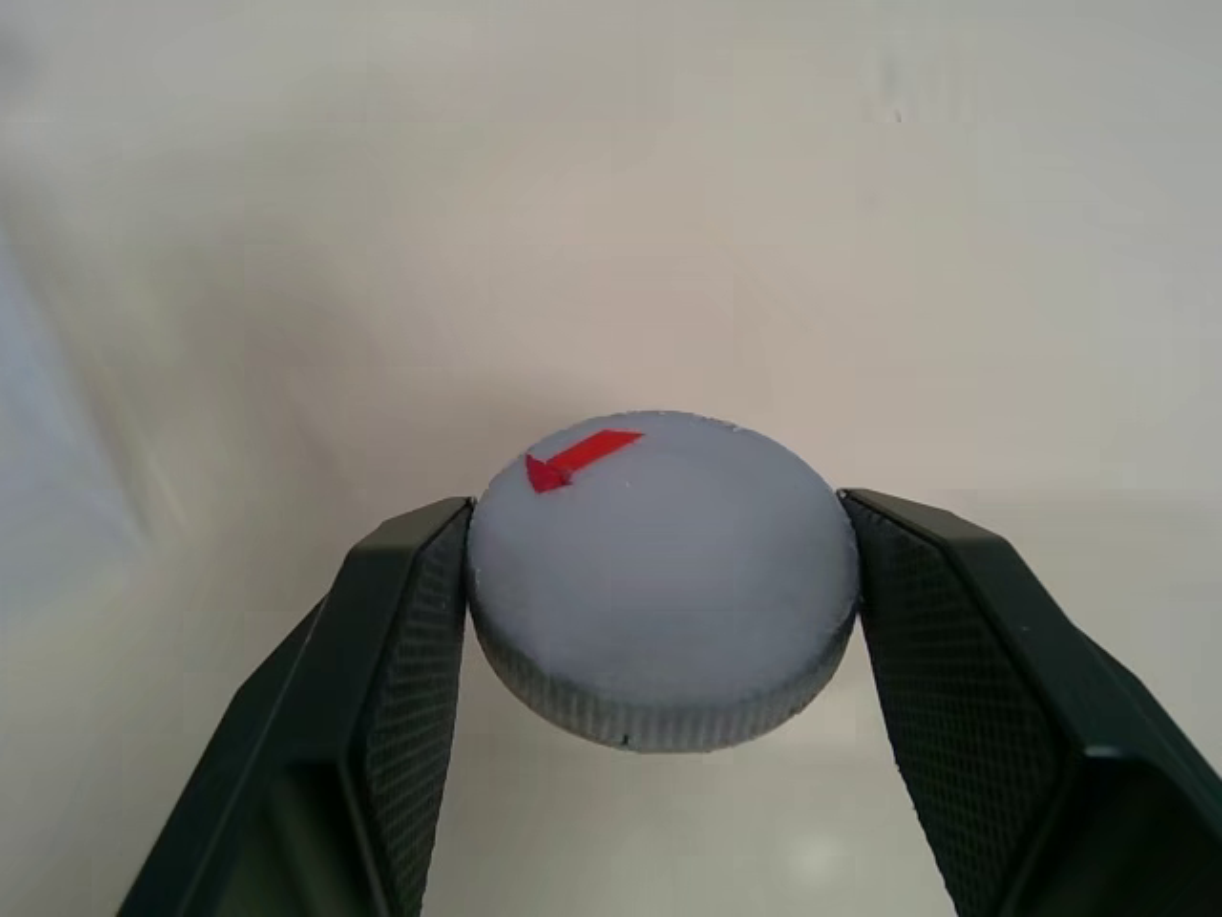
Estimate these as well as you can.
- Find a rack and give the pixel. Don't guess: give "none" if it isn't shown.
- none
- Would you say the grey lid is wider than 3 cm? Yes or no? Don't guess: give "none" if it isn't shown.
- Yes
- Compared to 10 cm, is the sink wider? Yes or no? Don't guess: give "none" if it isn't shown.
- none
